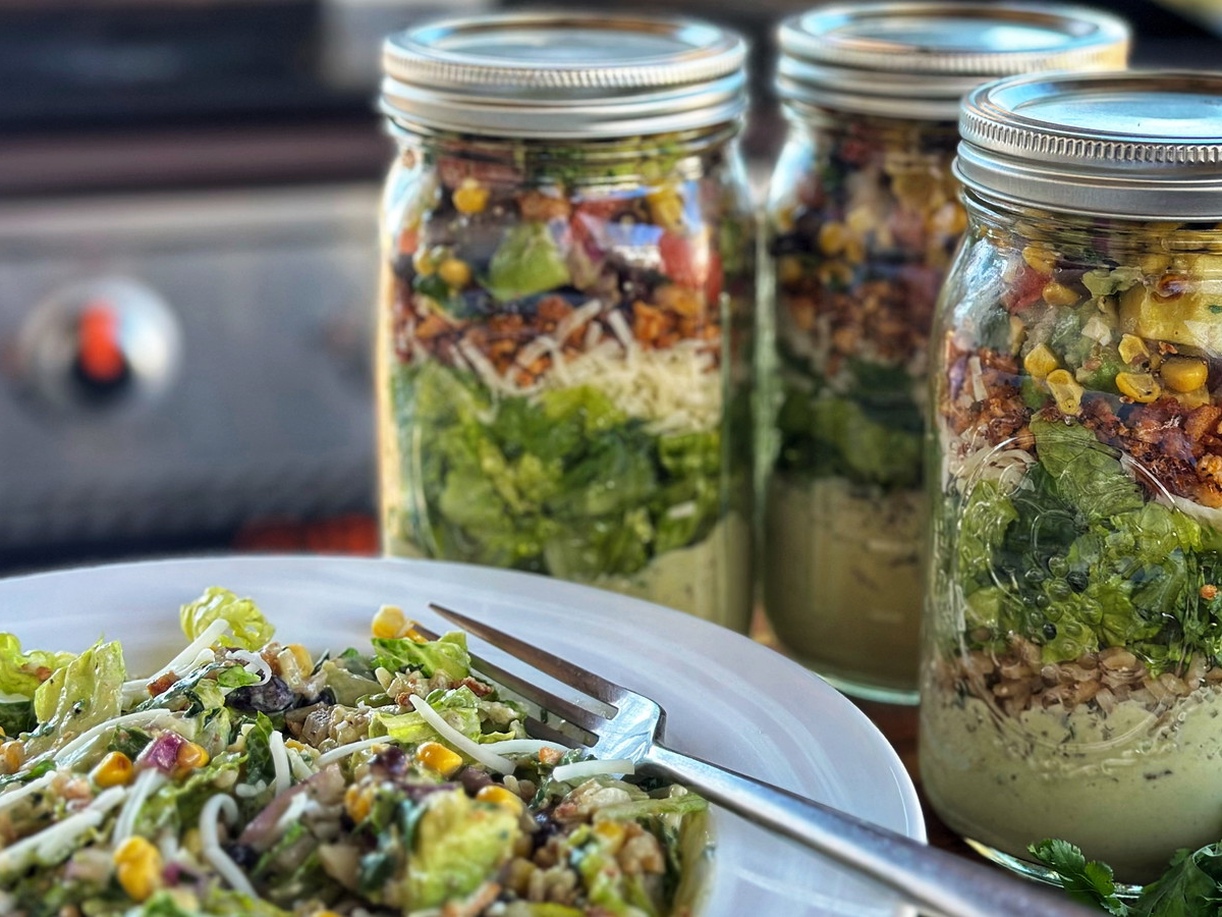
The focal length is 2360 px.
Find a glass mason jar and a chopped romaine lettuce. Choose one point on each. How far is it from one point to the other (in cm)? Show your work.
Glass mason jar: at (1142, 459), depth ≈ 50.8 cm
Chopped romaine lettuce: at (77, 697), depth ≈ 53.2 cm
Gap across the image ≈ 24.2 cm
Depth gap = 53.2 − 50.8 = 2.4 cm
Straight-line distance = √(gap across the image² + depth gap²) = √(24.2² + 2.4²) = 24.3 cm
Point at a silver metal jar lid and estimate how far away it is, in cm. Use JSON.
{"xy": [1166, 144], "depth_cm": 49.1}
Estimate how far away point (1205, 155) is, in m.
0.490
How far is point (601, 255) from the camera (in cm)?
58.5
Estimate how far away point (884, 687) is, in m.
0.646
